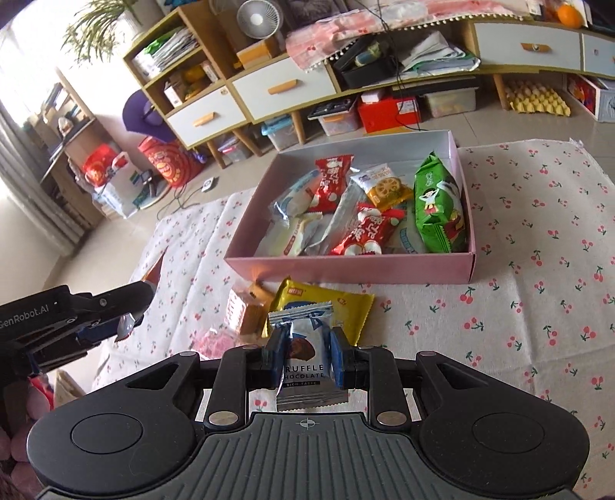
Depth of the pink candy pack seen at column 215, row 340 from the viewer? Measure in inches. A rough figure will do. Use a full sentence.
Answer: The range from the camera to the pink candy pack seen at column 215, row 340 is 11 in.
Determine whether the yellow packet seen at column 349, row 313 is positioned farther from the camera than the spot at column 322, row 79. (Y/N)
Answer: N
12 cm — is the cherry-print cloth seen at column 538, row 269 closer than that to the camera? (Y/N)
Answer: N
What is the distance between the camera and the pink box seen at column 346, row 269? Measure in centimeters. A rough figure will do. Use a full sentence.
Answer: The pink box seen at column 346, row 269 has a depth from the camera of 26 cm.
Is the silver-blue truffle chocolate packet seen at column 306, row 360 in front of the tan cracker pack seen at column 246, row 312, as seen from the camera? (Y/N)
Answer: Y
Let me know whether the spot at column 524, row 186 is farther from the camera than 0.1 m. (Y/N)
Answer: Y
